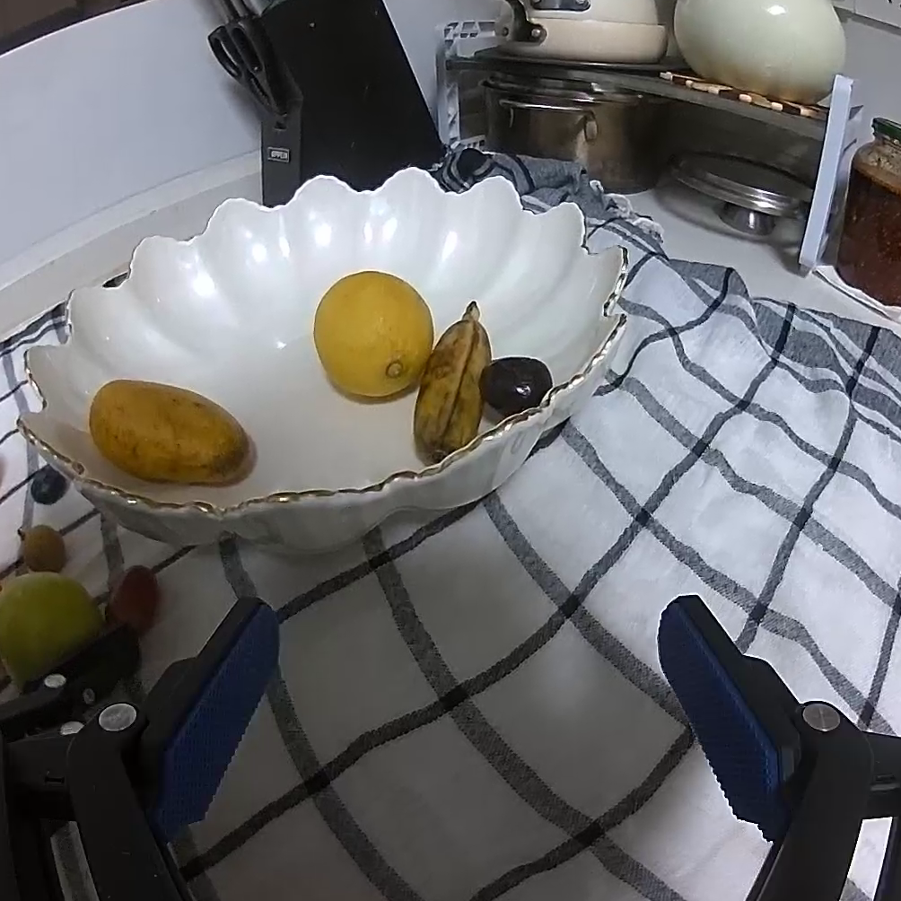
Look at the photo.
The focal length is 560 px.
Input: Check whether the width of the yellow lemon near (371, 319) is under 28 mm.
Output: no
Input: distance the yellow lemon near (371, 319) and the bowl near (213, 311)
Report lengths in mm.
Output: 148
Input: How far is the bowl near (213, 311) from me, looking through this camera? Report lengths in mm.
Output: 310
